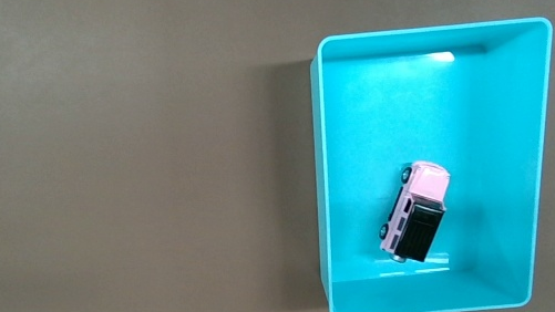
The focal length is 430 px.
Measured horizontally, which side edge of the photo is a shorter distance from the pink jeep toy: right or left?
right
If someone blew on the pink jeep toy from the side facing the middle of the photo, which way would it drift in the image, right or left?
right
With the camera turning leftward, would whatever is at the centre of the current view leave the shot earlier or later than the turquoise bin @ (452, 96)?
later
